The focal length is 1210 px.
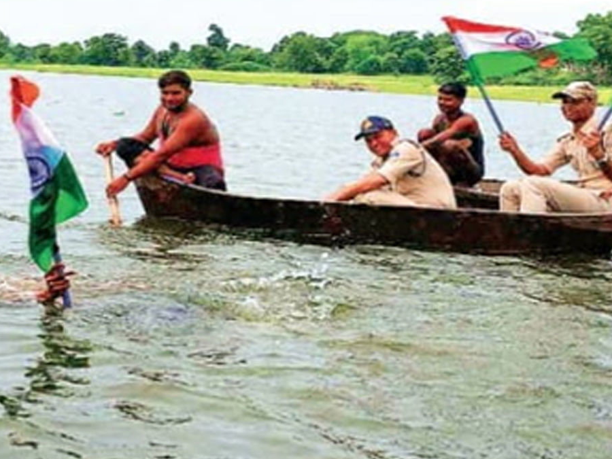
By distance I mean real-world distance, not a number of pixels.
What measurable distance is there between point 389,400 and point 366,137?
18.1ft

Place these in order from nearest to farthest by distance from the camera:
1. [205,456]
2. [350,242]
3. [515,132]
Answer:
[205,456], [350,242], [515,132]

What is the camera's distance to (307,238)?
13.3 metres

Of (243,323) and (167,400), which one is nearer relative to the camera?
(167,400)

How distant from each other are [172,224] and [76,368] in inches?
265

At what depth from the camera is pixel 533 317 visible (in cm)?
950

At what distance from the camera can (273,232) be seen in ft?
44.5

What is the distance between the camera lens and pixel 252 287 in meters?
10.3

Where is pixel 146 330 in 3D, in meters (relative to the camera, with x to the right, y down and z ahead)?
(-1.12, 0.71, 8.55)

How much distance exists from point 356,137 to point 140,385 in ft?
20.1

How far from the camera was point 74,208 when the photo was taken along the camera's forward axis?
813 centimetres

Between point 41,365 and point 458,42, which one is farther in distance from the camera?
point 458,42

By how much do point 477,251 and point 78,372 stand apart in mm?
6006

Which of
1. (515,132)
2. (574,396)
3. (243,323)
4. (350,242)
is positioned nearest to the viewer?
(574,396)

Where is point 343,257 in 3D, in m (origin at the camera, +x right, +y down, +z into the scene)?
(0.38, 0.28, 12.35)

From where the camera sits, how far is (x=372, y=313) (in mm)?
9456

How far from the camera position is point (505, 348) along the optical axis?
27.4 feet

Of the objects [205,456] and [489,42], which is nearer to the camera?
[205,456]

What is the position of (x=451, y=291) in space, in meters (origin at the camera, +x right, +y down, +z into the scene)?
(1.27, 0.54, 10.56)

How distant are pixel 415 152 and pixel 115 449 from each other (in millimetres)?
7099

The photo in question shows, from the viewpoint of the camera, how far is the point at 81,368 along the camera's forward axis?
24.9ft

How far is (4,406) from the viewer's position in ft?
22.2

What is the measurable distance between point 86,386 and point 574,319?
13.4 feet
